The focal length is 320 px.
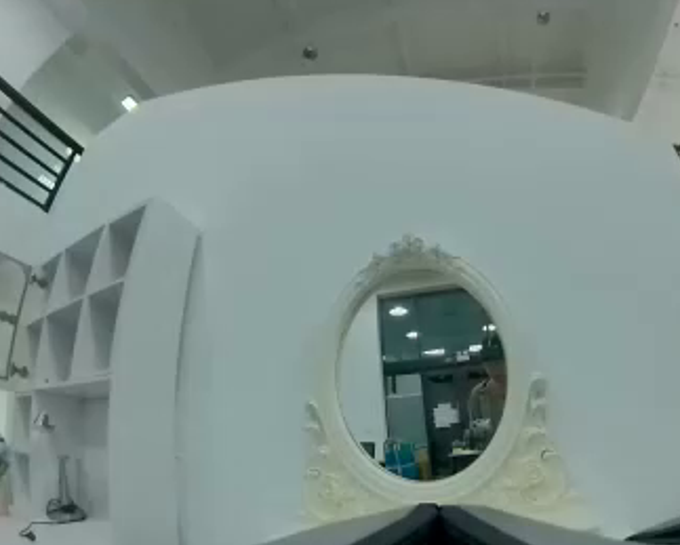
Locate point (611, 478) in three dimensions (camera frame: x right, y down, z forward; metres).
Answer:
(0.596, 0.449, 0.437)

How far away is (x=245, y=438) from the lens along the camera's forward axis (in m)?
0.882

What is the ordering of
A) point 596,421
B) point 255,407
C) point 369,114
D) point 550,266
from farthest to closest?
point 369,114 → point 255,407 → point 550,266 → point 596,421

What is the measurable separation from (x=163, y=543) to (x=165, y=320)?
0.721 m

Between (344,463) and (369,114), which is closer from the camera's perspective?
(344,463)

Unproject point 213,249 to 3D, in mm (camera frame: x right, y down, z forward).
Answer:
(-490, -99, 1289)

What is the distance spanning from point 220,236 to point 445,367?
99.7 cm

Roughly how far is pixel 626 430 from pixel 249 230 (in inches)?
53.26

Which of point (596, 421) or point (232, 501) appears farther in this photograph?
point (232, 501)

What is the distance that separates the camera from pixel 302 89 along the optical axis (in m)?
1.646

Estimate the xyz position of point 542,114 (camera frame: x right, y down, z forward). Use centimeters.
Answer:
(71.0, -64.8, 103.7)

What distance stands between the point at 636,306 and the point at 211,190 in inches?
65.15

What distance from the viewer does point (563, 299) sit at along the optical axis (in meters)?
0.684

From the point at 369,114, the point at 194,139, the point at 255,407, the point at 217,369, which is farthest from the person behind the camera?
the point at 194,139

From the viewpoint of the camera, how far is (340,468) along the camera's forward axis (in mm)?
701

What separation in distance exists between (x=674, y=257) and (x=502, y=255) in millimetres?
545

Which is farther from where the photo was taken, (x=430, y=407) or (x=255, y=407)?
(x=255, y=407)

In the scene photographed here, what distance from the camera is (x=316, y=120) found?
4.712 ft

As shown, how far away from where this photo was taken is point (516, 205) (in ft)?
2.842

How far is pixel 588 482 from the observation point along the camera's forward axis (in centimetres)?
45.5

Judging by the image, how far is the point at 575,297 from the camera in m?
0.674

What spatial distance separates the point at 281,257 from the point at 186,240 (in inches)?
17.42

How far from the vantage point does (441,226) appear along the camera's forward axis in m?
0.919
